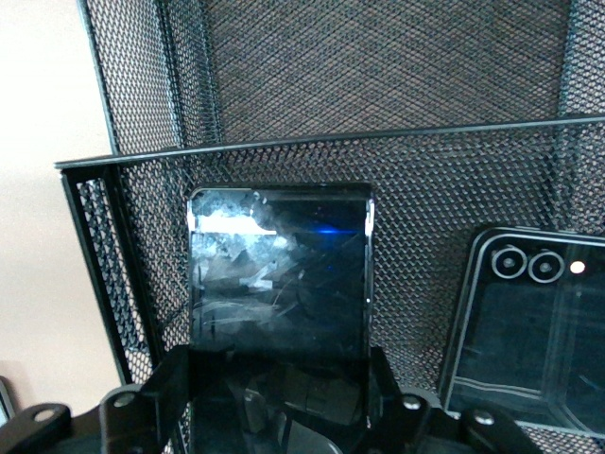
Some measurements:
the surface at (277, 355) camera range:
132 millimetres
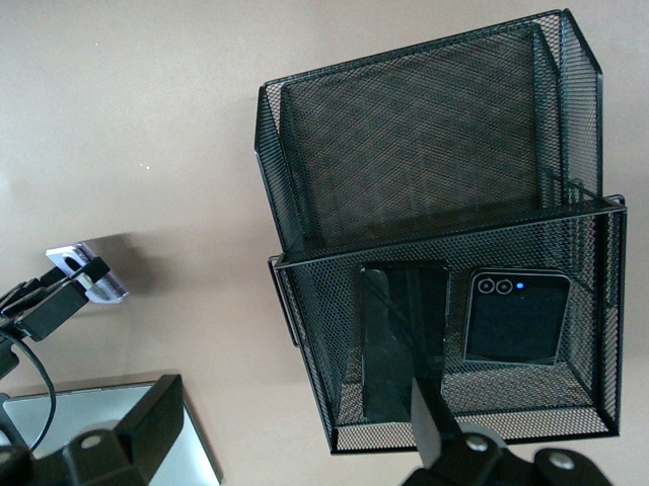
the longer black slab phone located at (400, 339) camera range:
330 millimetres
